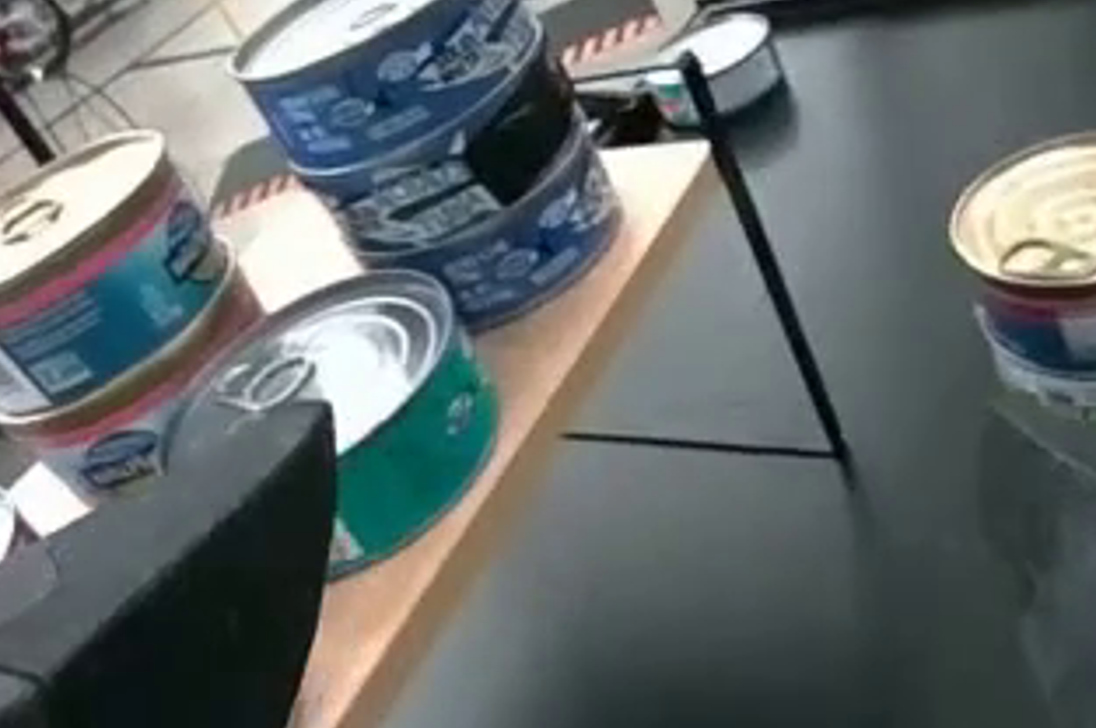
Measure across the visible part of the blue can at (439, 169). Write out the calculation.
Physical span ≈ 7.6 cm
Endpoints: (344, 226), (571, 93)
Span in the image = √((571 − 344)² + (226 − 93)²) = 263 px
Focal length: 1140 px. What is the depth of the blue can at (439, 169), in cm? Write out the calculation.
Distance from the camera = focal length × physical span ÷ span in the image = 1140 × 7.6 ÷ 263 = 32.9 cm
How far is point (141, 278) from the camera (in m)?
0.308
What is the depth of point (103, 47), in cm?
580.7
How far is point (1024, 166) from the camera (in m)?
0.422
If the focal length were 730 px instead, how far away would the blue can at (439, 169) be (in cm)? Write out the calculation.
Distance from the camera = focal length × physical span ÷ span in the image = 730 × 7.6 ÷ 263 = 21.1 cm
